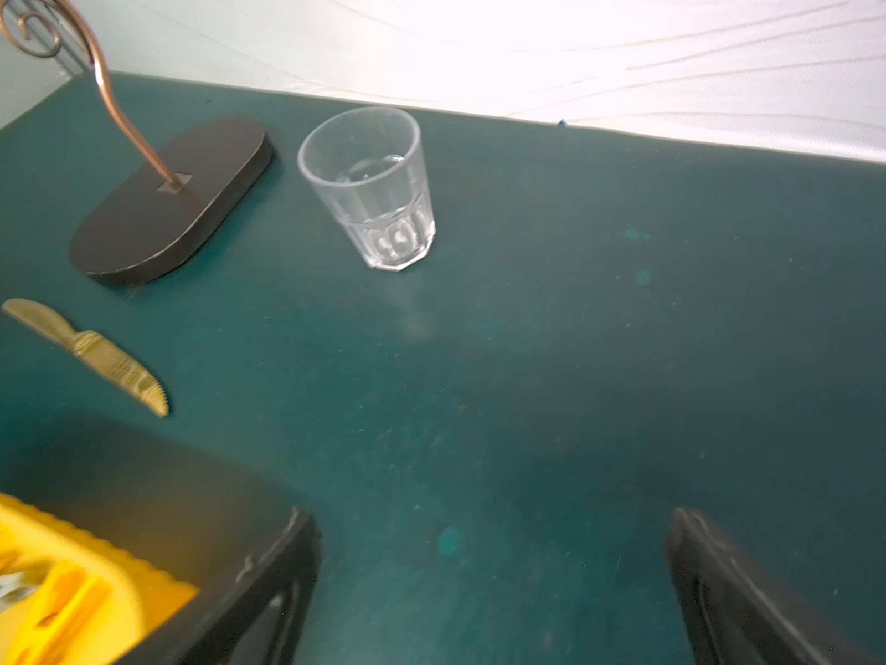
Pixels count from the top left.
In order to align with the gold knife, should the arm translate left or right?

left

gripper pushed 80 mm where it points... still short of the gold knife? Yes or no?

yes

